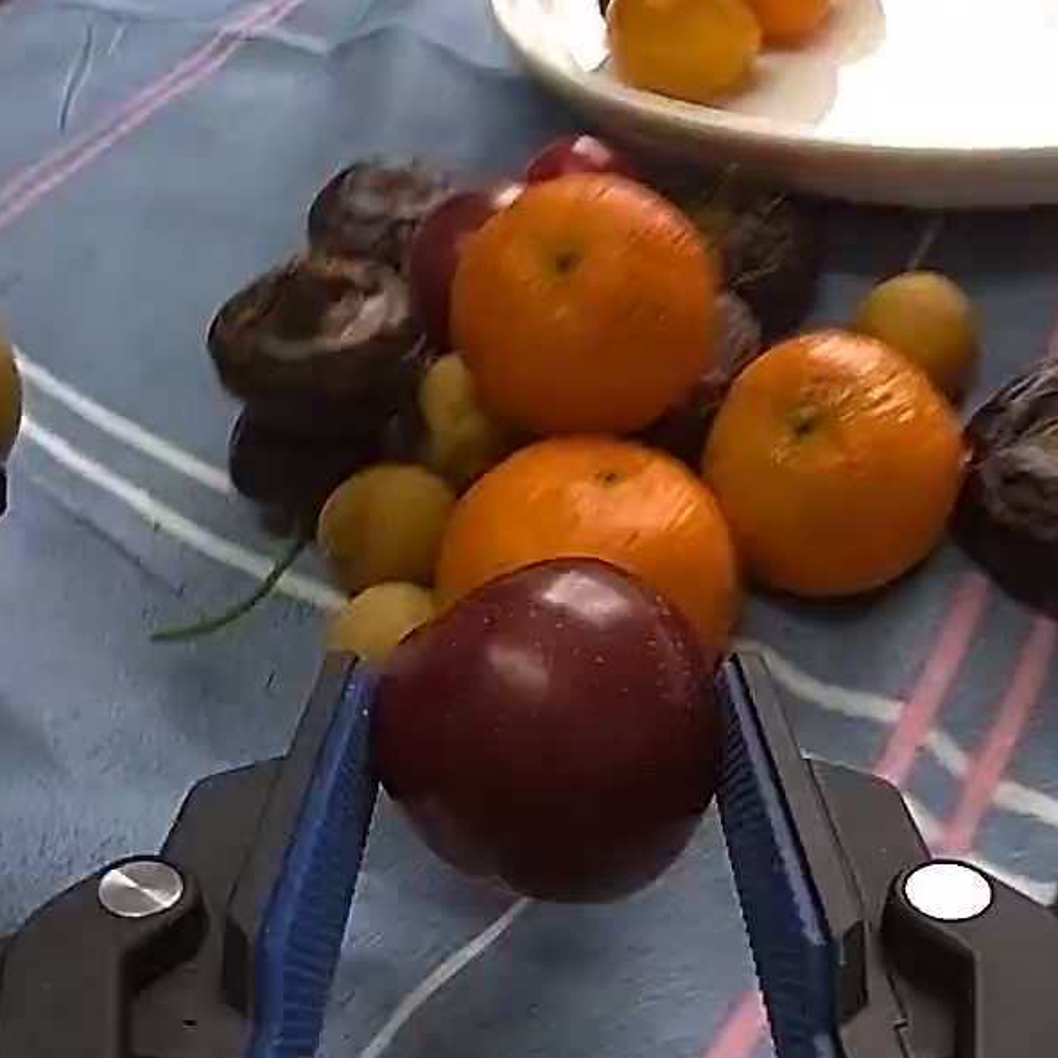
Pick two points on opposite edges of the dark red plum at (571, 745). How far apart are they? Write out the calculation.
True size ≈ 3.7 cm
Endpoints: (441, 606), (675, 856)
Size in the image = √((675 − 441)² + (856 − 606)²) = 342 px
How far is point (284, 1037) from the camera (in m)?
0.069
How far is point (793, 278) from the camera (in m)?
0.227
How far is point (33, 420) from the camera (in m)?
0.252
